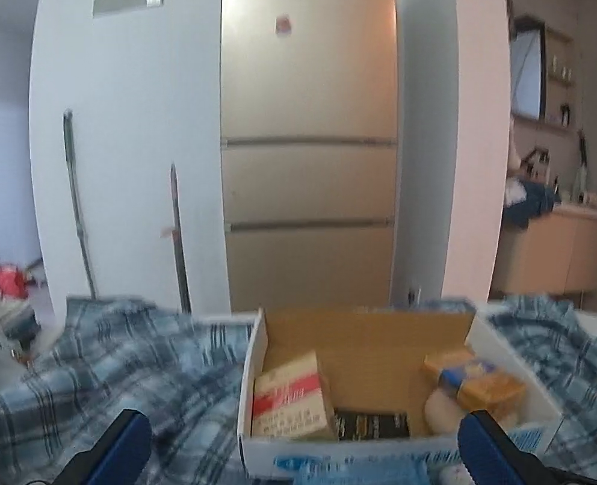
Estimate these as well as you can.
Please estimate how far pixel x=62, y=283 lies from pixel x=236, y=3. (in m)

Around 1.403 meters.

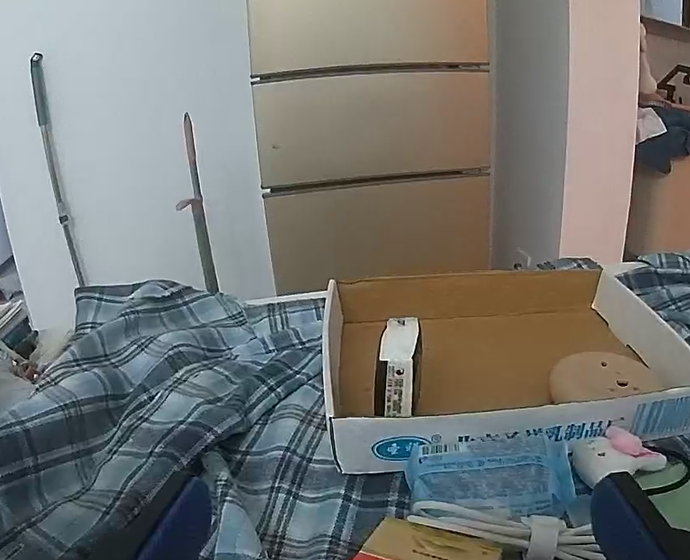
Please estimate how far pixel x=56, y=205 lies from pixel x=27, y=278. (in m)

Around 0.290 meters.

